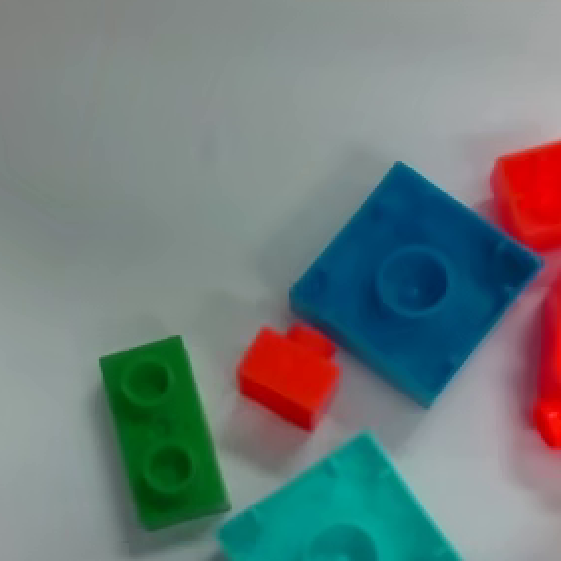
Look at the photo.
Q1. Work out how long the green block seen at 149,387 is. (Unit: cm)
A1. 3

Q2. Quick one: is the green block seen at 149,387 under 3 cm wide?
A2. Yes

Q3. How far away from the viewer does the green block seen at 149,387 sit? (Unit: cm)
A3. 21

